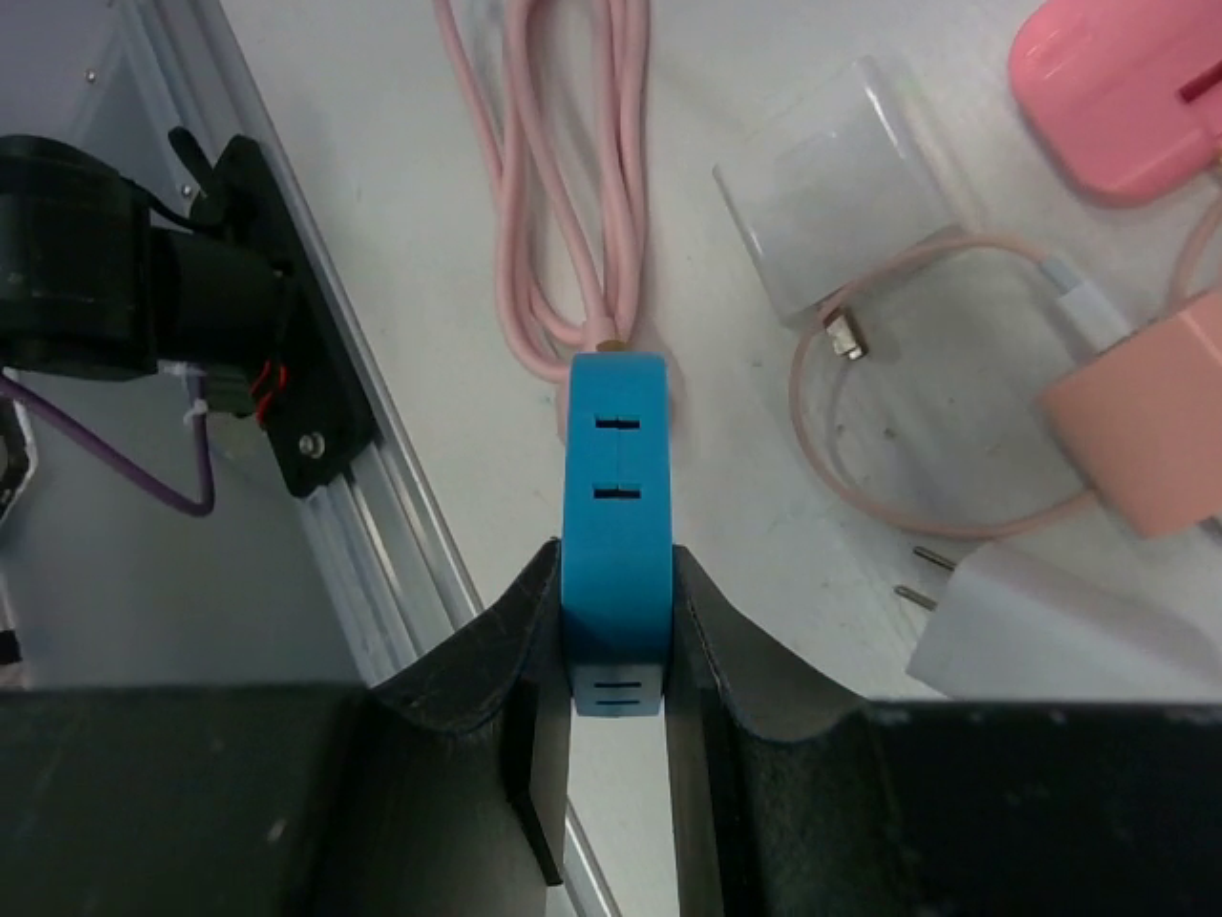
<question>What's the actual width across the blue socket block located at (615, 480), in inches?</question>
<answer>approximately 0.7 inches</answer>
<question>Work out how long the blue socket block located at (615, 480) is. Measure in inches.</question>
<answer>approximately 2.5 inches</answer>
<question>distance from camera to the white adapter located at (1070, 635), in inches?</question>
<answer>approximately 6.3 inches</answer>
